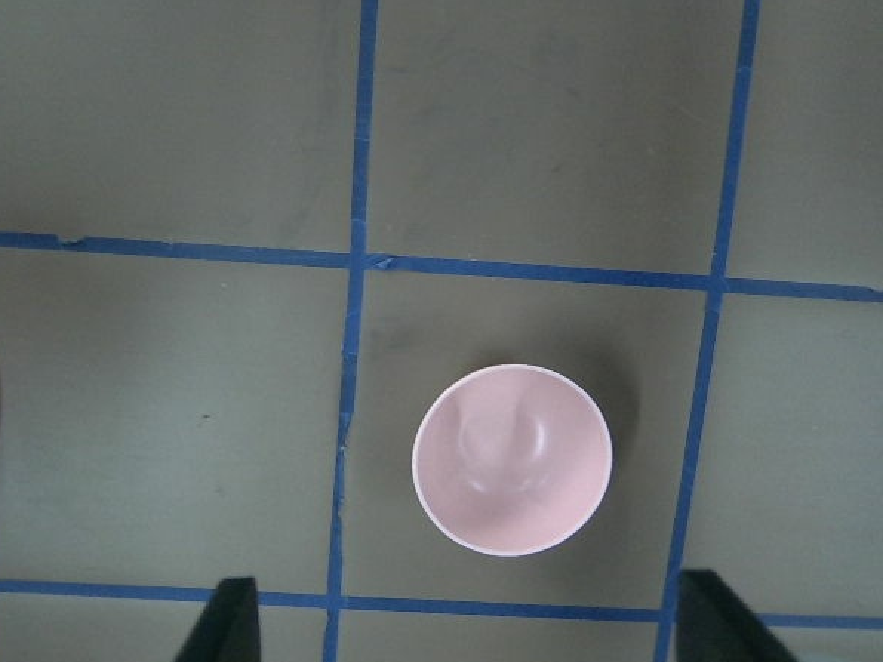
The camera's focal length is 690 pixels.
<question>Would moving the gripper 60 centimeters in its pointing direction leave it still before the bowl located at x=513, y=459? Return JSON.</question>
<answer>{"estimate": false}</answer>
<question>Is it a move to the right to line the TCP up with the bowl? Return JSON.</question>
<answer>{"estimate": true}</answer>
